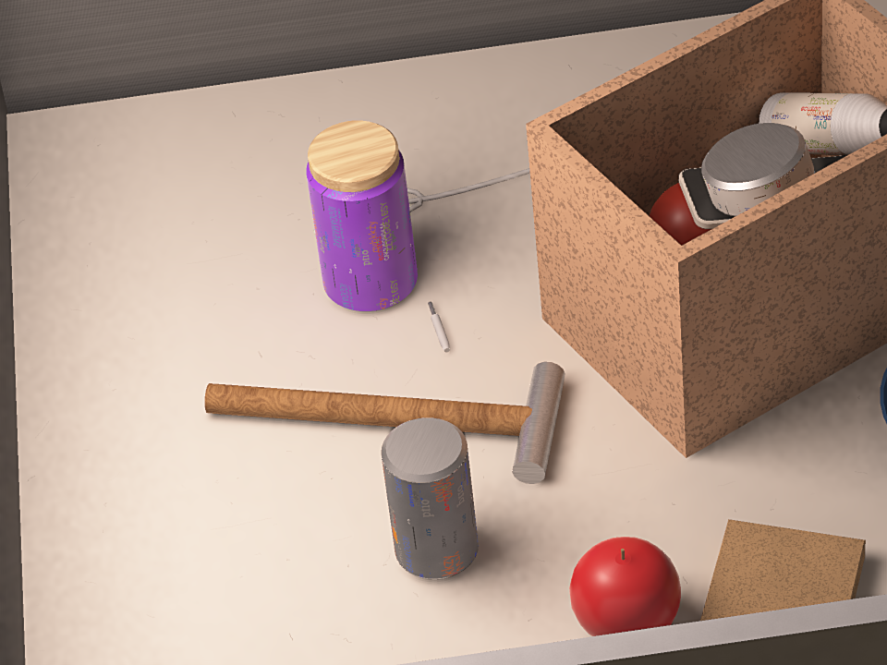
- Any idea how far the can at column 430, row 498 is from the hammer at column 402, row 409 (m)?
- Around 0.18 m.
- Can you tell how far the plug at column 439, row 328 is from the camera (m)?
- Around 2.70 m.
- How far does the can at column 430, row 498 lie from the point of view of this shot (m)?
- Around 2.45 m.
